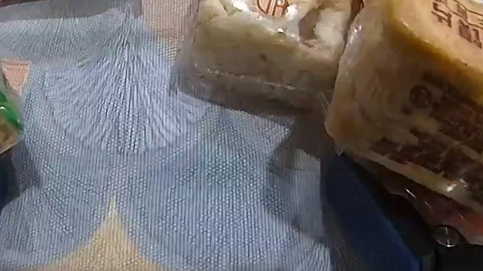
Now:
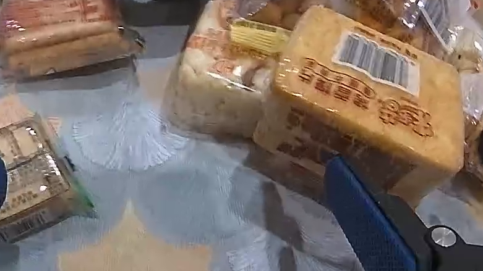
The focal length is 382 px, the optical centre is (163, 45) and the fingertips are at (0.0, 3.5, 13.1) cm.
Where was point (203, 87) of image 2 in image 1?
[235, 33]
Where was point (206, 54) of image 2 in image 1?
out of view
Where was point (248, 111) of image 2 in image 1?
[304, 77]
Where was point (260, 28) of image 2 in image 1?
out of view
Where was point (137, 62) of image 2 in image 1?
out of view
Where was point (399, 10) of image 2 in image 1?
out of view
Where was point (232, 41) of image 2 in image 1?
out of view
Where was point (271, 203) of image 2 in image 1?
[319, 221]
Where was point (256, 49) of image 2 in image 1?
out of view
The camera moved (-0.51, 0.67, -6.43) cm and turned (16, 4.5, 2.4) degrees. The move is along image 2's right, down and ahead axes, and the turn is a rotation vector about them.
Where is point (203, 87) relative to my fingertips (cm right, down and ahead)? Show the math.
In image 1: (235, 33)
Lens distortion: small
Corrected for the turn = (235, 33) rotated by (-16, -4.5, -2.4) degrees = (208, 139)
Shift in y = 139 - 87 = 52 px
Pixels from centre = 139 - 45 = 94 px
Depth = (focal length * move down - pixels from centre * move ahead) / shift = (382 * 0.67 - 94 * (-6.43)) / 52 = (255.94 - (-604.42)) / 52 = 860.36 / 52 = 16.5 cm
Right of the camera = (x - centre x) * depth / focal length = (203 - 163) * 16.5 / 382 = 1.7 cm
Down from the camera = (y - centre y) * depth / focal length = (87 - 45) * 16.5 / 382 = 1.8 cm
From the fingertips = (right, down, depth) - fingertips = (1.7, 1.8, 16.5) - (0.0, 3.5, 13.1) = (1.7, -1.7, 3.4) cm
Would closing now pinch that exact spot? no
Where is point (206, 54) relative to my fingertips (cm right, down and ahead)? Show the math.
In image 1: out of view, so can't triangulate
Depth ~ 17.4 cm
Right of the camera = (x - centre x) * depth / focal length = (206 - 163) * 17.4 / 382 = 2.0 cm
Down from the camera = (y - centre y) * depth / focal length = (54 - 45) * 17.4 / 382 = 0.4 cm
From the fingertips = (right, down, depth) - fingertips = (2.0, 0.4, 17.4) - (0.0, 3.5, 13.1) = (2.0, -3.1, 4.3) cm
Would closing now pinch that exact spot? no
